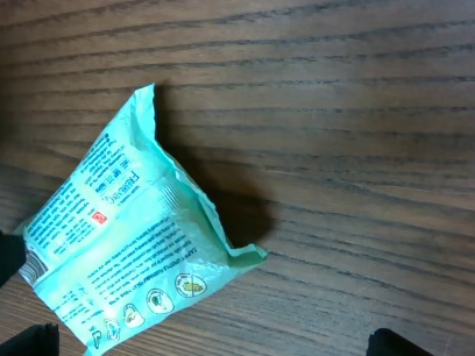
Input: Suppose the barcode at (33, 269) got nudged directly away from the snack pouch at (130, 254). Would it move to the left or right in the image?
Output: left
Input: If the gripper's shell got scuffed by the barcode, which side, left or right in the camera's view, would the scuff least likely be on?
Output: right
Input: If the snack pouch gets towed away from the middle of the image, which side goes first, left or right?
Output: left
